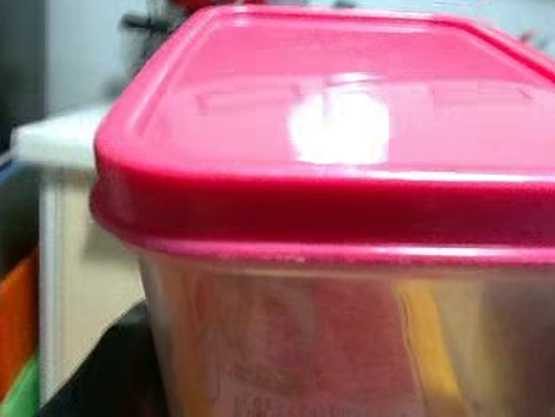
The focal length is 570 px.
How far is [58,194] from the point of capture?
0.645m

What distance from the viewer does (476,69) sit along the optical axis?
85 millimetres

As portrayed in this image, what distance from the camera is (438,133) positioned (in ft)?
0.205

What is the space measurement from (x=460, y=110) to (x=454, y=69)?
18 mm

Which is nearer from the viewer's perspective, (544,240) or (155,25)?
(544,240)

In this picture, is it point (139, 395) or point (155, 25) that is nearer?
point (139, 395)

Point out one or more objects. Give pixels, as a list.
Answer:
- pink-lidded container [396,263]

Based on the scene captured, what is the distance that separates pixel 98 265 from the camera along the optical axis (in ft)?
2.228

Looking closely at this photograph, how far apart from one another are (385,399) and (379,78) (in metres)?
0.044

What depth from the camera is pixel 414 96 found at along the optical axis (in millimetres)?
73

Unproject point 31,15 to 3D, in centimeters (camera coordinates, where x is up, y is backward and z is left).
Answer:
(30.3, -92.7, 38.9)

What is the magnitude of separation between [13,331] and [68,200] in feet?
0.620

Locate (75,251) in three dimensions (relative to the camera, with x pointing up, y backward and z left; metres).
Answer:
(-0.052, -0.671, 0.238)

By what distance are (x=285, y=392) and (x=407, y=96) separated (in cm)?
4.1

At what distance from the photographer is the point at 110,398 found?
0.211 ft

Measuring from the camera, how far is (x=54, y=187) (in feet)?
2.108

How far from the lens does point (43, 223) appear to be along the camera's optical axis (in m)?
0.660

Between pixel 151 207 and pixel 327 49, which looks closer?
pixel 151 207
